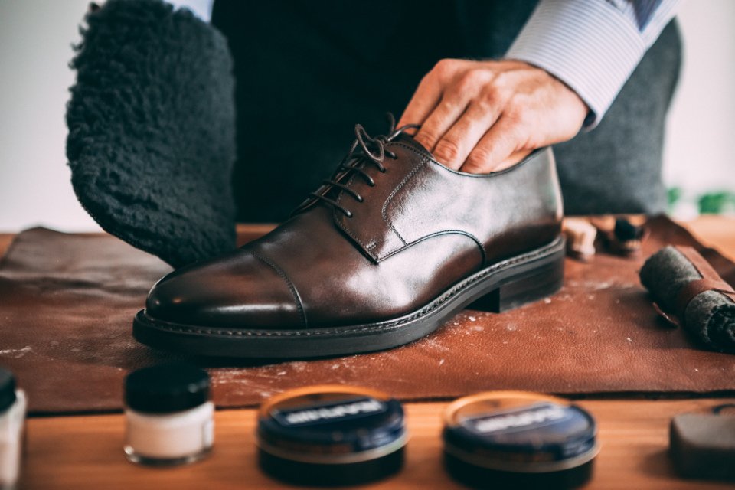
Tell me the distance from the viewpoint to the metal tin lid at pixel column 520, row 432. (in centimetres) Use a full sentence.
From where the picture was taken, the metal tin lid at pixel column 520, row 432 is about 52.4 centimeters away.
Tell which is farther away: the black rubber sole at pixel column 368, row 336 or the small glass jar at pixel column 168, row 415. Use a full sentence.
Of the two, the black rubber sole at pixel column 368, row 336 and the small glass jar at pixel column 168, row 415, the farther is the black rubber sole.
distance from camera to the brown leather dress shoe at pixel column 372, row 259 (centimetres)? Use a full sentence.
In this image, the depth of the brown leather dress shoe at pixel column 372, row 259 is roughly 70.9 centimeters.
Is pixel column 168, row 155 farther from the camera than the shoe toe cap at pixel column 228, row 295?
yes
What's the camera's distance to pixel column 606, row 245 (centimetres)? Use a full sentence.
The camera depth at pixel column 606, row 245 is 98.0 centimeters.
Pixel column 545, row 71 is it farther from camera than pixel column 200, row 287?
yes
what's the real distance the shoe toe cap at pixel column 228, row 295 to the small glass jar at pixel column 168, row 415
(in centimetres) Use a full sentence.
The distance from the shoe toe cap at pixel column 228, row 295 to the small glass jar at pixel column 168, row 415 is 14.1 centimeters.
